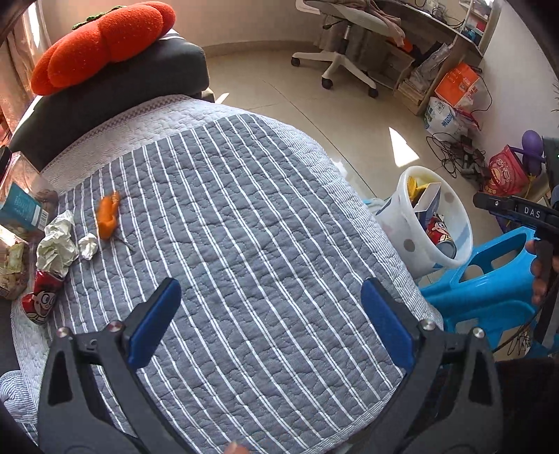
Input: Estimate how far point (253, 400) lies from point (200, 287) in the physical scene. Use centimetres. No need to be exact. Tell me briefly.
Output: Measured in 3D, the distance from point (200, 287) to point (253, 400) is 14 cm.
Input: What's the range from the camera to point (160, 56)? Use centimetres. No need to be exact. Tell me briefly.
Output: Point (160, 56) appears at a camera distance of 30 cm.
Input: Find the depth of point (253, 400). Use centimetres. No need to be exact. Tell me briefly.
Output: The camera sees point (253, 400) at a depth of 17 cm.
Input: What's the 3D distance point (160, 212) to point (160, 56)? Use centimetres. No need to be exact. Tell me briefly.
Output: Taking depth into account, point (160, 212) and point (160, 56) are 34 cm apart.
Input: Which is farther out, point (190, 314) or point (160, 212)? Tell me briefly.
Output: From the camera's viewpoint, the farther of point (190, 314) and point (160, 212) is point (160, 212).
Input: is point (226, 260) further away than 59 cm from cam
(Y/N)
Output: N
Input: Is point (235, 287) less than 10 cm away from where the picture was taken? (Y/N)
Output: N
